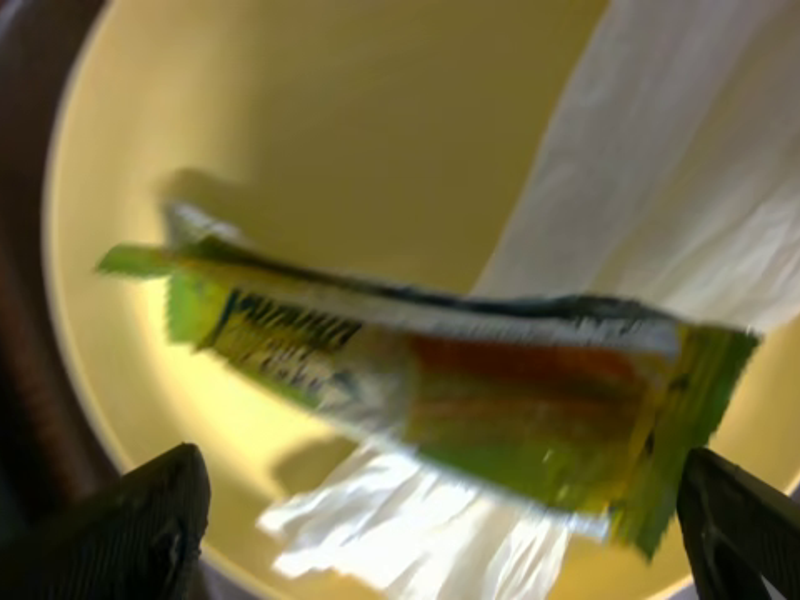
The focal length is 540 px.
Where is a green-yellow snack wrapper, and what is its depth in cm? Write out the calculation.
Location: (554, 394)
Edge pixels: (117, 246), (698, 444)
Size in pixels = √((698 - 117)² + (444 - 246)²) = 614 px
Actual size ≈ 13.1 cm
Distance = focal length · actual size / size in pixels = 540 · 13.1 / 614 = 11.5 cm
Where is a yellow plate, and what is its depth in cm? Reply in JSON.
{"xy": [335, 117], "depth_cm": 13.8}
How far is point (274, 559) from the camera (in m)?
0.142
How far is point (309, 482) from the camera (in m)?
0.149
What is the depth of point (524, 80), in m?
0.131
